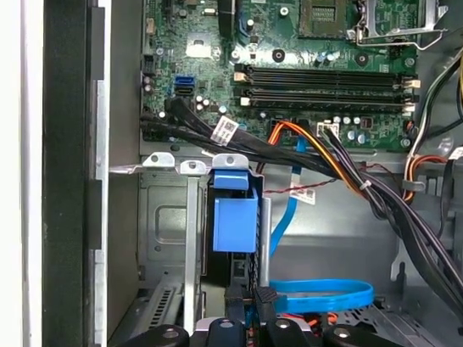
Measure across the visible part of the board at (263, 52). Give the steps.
Physical span ≈ 24.3 cm
Edges: (145, 47), (416, 59)
Span in pixels = √((416 − 145)² + (59 − 47)²) = 271 px
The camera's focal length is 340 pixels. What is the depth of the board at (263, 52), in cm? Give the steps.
Depth = focal length × physical span / span in pixels = 340 × 24.3 / 271 = 30.5 cm
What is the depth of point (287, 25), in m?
0.299
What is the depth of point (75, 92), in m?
0.144
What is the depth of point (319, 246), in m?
0.325
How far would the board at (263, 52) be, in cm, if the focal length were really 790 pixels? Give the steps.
Depth = focal length × physical span / span in pixels = 790 × 24.3 / 271 = 70.8 cm
